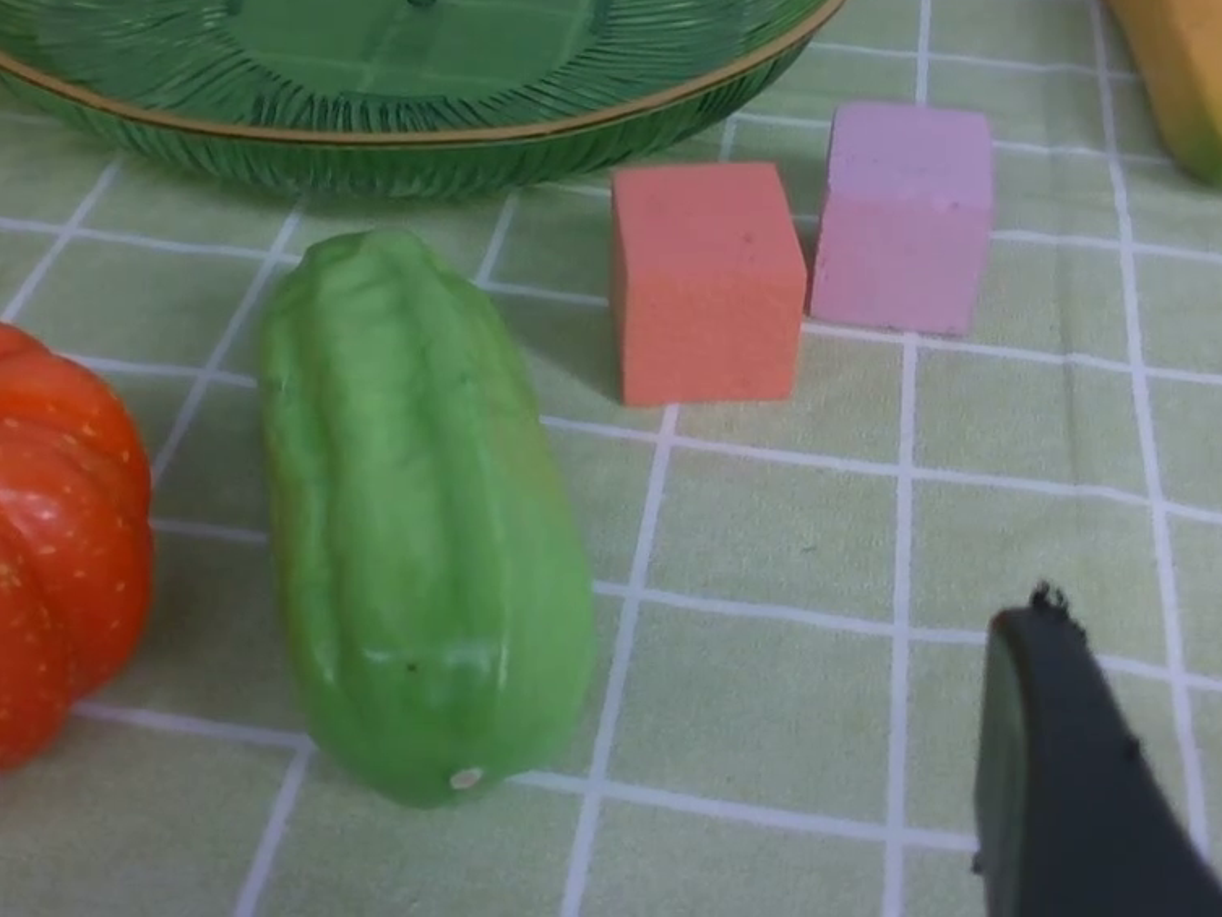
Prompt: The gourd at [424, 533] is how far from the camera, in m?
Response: 0.223 m from the camera.

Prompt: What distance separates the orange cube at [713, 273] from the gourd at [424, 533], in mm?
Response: Roughly 87 mm in a straight line.

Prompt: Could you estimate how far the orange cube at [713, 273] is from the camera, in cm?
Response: 28.2 cm from the camera.

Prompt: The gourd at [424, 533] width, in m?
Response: Something like 0.047 m.

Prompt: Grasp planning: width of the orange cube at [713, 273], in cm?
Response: 3.8 cm or so.

